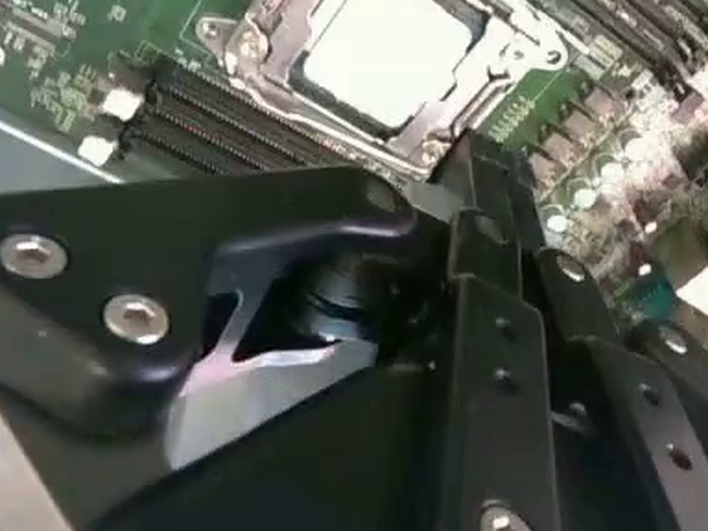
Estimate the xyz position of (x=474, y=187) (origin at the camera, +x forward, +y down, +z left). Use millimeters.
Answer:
(140, -15, -24)

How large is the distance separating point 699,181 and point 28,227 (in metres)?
0.242

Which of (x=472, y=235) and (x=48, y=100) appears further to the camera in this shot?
(x=48, y=100)

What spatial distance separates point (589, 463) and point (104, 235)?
6.2 centimetres

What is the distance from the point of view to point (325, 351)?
11.4cm

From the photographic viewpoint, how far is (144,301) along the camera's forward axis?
3.06 inches

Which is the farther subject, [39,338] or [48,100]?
[48,100]

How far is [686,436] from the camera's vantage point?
0.284 feet

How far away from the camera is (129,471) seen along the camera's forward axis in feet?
0.239

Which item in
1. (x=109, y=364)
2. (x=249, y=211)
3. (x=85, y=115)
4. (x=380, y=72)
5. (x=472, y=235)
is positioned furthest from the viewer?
(x=85, y=115)

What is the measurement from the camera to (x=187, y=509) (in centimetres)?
6.4

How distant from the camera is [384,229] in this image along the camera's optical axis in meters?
0.110

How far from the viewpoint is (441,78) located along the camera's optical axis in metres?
0.232

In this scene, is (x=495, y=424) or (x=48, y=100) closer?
(x=495, y=424)

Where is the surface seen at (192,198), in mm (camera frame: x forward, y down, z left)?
(95, -9, 20)

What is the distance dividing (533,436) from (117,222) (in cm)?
5.2

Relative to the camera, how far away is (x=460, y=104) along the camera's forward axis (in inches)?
9.44

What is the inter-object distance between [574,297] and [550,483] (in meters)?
0.050

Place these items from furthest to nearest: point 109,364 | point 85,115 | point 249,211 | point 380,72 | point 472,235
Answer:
point 85,115
point 380,72
point 472,235
point 249,211
point 109,364

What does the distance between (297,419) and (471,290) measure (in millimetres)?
32

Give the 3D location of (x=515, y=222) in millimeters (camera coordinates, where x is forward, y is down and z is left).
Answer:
(137, -8, -31)

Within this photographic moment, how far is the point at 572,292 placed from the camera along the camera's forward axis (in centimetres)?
11.9

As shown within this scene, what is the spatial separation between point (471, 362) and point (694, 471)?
0.028m
